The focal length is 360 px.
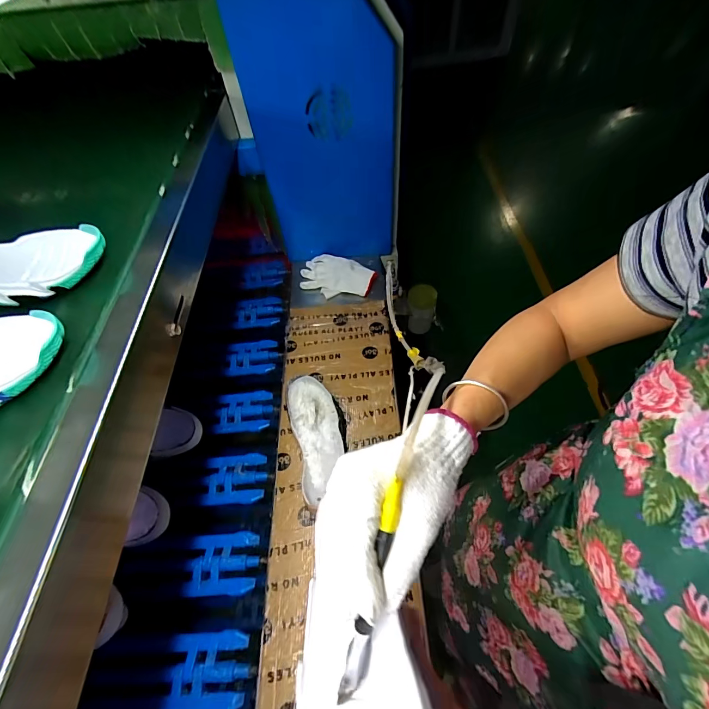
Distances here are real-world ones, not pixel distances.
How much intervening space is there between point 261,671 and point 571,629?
421mm

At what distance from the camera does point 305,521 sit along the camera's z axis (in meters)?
0.608

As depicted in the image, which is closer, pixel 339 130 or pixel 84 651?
pixel 84 651

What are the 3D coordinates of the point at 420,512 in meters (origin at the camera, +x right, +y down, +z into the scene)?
(0.045, 0.107, 0.247)

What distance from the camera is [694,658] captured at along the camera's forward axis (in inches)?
6.60

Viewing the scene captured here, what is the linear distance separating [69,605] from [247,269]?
807mm

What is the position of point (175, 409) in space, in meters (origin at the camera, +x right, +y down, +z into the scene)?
(-0.325, 0.100, 0.660)

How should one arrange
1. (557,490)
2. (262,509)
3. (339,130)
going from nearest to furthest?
1. (557,490)
2. (339,130)
3. (262,509)

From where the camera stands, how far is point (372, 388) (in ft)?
2.467

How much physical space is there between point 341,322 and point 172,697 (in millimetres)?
700

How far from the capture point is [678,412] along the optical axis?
19.8cm

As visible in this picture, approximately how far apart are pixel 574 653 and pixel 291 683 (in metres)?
0.381

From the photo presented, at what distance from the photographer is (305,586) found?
558mm

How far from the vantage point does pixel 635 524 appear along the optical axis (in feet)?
0.676

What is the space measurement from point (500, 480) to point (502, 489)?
0.014 meters

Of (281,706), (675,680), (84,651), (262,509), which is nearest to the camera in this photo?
(675,680)

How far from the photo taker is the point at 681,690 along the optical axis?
0.178 meters

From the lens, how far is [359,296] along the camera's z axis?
2.981 ft

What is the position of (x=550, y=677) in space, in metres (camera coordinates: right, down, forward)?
(0.197, 0.324, 0.365)

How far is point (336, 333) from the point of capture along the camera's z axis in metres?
0.840

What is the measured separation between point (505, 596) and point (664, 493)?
0.267 meters

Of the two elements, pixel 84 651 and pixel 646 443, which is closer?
pixel 646 443

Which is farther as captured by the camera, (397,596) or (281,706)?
(281,706)
